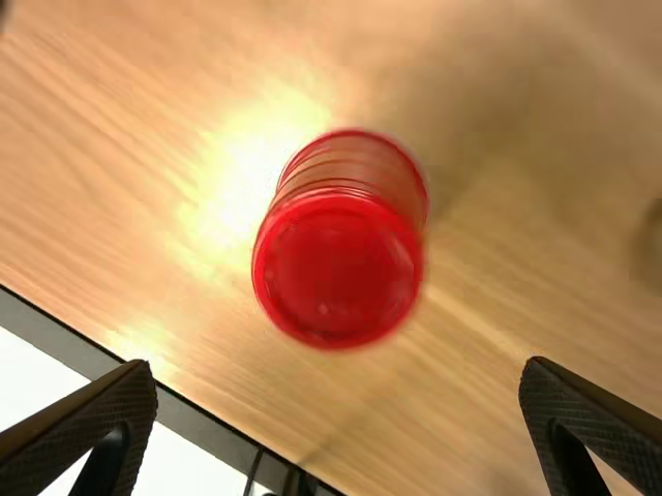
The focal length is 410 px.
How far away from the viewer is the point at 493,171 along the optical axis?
0.24 m

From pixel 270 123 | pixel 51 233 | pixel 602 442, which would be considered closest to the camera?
pixel 602 442

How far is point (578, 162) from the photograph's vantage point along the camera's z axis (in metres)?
0.23

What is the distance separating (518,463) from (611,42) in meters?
0.28

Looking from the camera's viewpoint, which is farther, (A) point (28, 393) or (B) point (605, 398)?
(A) point (28, 393)

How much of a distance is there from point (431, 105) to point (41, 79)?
23.4cm

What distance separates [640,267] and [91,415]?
0.958ft

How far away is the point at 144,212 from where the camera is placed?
0.26 metres

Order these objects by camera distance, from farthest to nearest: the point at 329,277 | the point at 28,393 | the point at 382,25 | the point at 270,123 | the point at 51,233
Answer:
1. the point at 28,393
2. the point at 51,233
3. the point at 270,123
4. the point at 382,25
5. the point at 329,277

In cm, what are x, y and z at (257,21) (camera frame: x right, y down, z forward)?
(-4.3, -12.5, 22.3)

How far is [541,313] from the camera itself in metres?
0.26

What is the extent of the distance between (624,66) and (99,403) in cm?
27.4

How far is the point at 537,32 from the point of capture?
0.21 meters

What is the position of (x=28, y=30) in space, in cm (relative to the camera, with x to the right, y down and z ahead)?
(-17.9, -12.6, 23.4)

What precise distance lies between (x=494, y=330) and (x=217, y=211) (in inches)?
7.76

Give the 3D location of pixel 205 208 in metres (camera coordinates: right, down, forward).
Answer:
(-0.082, -0.024, 0.258)

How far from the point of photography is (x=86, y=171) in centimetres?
25.7

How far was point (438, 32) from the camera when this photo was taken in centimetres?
21.7

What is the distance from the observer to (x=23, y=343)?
0.986 ft

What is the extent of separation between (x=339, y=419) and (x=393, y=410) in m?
0.04

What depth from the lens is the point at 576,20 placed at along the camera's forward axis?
0.690 ft

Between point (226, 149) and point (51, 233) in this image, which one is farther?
point (51, 233)

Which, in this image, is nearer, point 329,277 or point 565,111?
point 329,277
